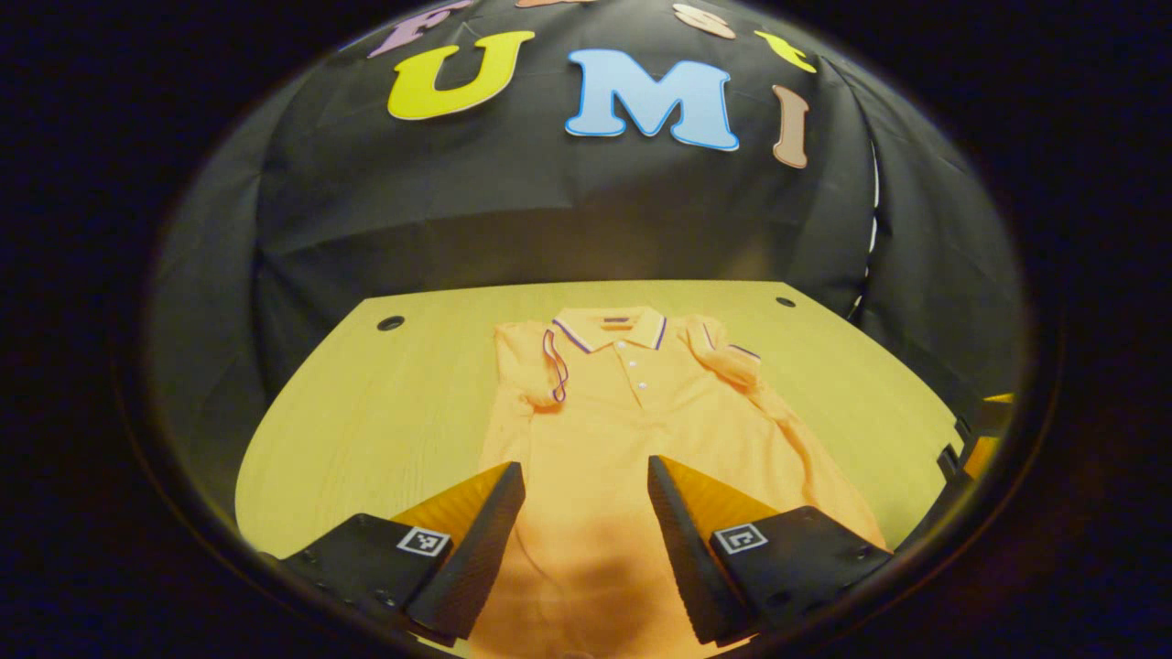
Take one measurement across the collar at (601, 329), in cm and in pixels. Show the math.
Physical size ≈ 16.0 cm
Edges: (563, 331), (665, 328)
Size in the image = √((665 - 563)² + (331 - 328)²) = 102 px
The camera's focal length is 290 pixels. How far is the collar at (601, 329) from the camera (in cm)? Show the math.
Distance from the camera = focal length × physical size / size in the image = 290 × 16.0 / 102 = 45.5 cm
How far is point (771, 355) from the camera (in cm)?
39.8
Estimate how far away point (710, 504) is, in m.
0.09
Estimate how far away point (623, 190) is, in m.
0.54
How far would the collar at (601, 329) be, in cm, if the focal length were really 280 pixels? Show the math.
Distance from the camera = focal length × physical size / size in the image = 280 × 16.0 / 102 = 43.9 cm
